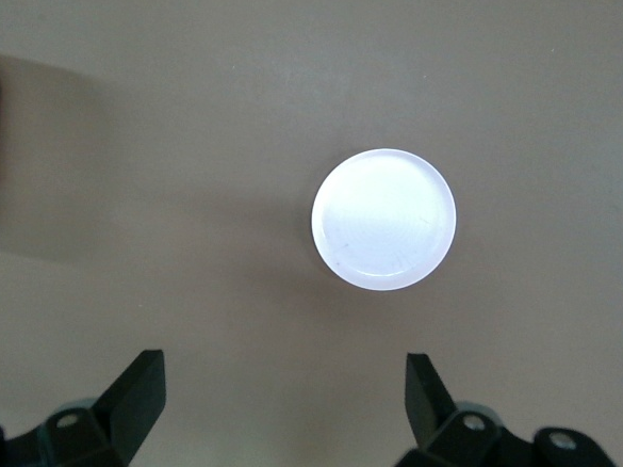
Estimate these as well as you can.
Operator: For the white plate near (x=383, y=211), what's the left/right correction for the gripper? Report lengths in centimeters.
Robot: 10.1cm to the right.
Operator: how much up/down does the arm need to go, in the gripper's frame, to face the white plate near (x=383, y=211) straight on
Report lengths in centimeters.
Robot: 1.8cm up.
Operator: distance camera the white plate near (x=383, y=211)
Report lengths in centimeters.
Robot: 53.7cm.
